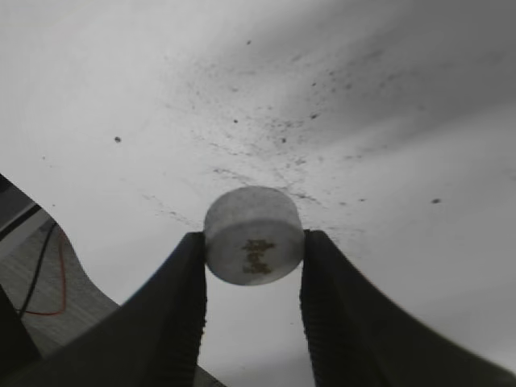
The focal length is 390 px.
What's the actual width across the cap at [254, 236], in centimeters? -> 2.9
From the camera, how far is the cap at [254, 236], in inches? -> 4.5
